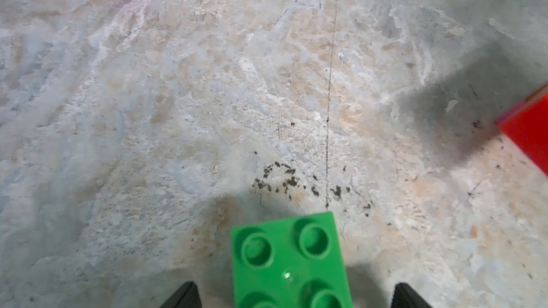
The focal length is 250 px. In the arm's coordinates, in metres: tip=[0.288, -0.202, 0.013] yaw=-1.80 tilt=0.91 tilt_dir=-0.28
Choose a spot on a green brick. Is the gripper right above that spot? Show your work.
Green brick: pixel (293, 288)
Spot straight below the gripper: (296, 289)
Error right in the picture ≈ -0.003 m
Error up in the picture ≈ 0.002 m
Picture right, in the arm's axes = (cos(yaw), sin(yaw)) = (cos(-1.80), sin(-1.80)) = (-0.227, -0.974)
Picture up, in the arm's axes = (-sin(yaw), cos(yaw)) = (0.974, -0.227)
Move = error right × picture right + error up × picture up = -0.003 × (-0.227, -0.974) + 0.002 × (0.974, -0.227) = (0.003, 0.002) m
Target = tip + move = (0.288, -0.202) + (0.003, 0.002) = (0.291, -0.200) m
Length of the move = √(0.003² + 0.002²) = 0.004 m
Lined up (within 0.02 m)? 0.004 < 0.02, so yes
